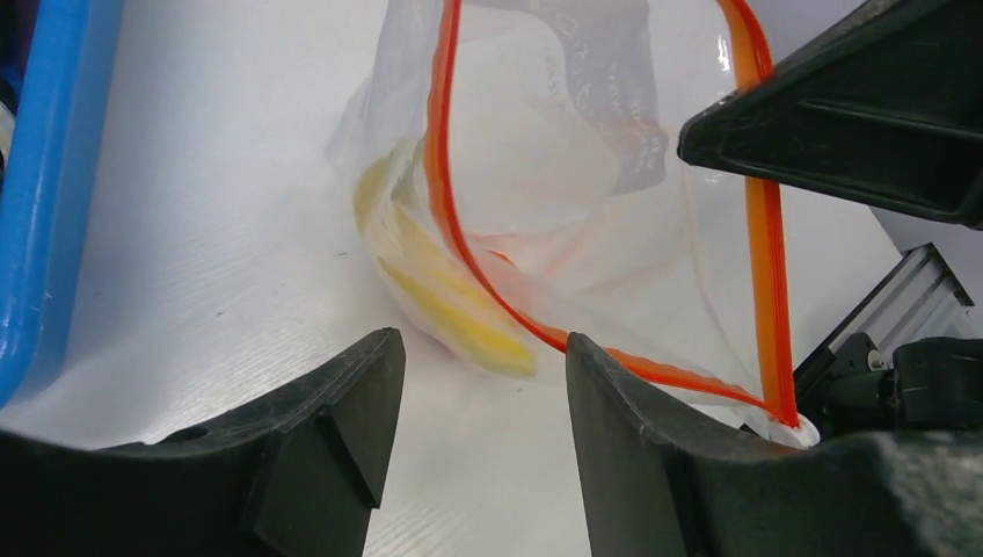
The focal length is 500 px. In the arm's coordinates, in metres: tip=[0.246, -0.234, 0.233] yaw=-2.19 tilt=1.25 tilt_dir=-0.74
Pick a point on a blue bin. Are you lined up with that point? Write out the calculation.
Blue bin: pixel (52, 161)
Spot straight below the gripper: (379, 408)
Error right in the image ≈ -0.164 m
Error up in the image ≈ 0.085 m
Image right, in the arm's axes = (cos(yaw), sin(yaw)) = (cos(-2.19), sin(-2.19)) = (-0.580, -0.814)
Image up, in the arm's axes = (-sin(yaw), cos(yaw)) = (0.814, -0.580)
Move = error right · image right + error up · image up = -0.164 · (-0.580, -0.814) + 0.085 · (0.814, -0.580) = (0.164, 0.084) m
Target = tip + move = (0.246, -0.234) + (0.164, 0.084) = (0.410, -0.150) m
Length of the move = √(0.164² + 0.084²) = 0.184 m
Lined up (within 0.02 m)? 0.184 ≥ 0.02, so no
